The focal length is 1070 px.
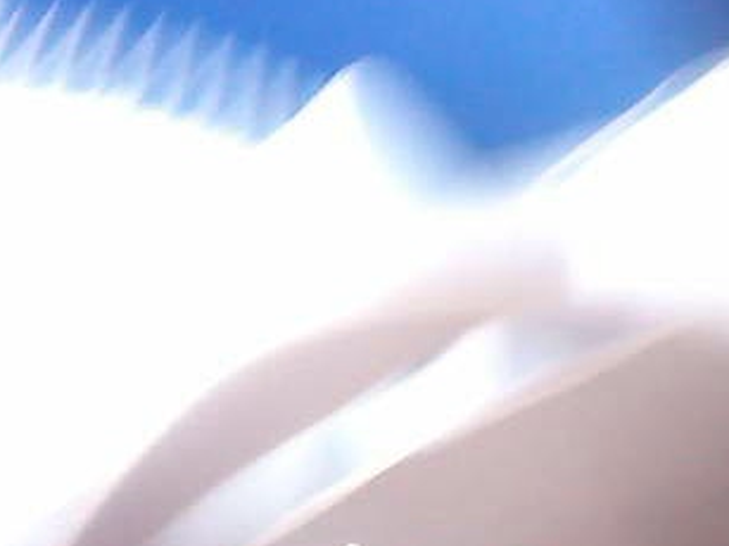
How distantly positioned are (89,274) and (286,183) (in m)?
0.07

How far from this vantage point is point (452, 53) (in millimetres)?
509

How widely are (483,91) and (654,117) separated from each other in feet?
0.30

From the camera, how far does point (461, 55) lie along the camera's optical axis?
1.673 ft

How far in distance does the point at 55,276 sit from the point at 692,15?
0.30 meters

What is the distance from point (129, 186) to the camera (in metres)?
0.33

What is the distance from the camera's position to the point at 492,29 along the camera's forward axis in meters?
0.49

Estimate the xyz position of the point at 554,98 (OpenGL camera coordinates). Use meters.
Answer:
(0.093, 0.086, -0.524)

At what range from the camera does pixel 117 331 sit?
1.037 ft

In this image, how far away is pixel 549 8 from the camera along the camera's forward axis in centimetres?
47.8

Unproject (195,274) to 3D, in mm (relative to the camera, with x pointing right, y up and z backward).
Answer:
(-50, 0, -322)

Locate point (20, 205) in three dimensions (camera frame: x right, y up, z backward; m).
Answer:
(-0.102, 0.020, -0.323)

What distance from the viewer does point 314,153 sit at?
342 mm

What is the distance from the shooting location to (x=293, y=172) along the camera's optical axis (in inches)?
13.30

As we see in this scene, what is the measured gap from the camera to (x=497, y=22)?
0.49m

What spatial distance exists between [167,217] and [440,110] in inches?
9.75
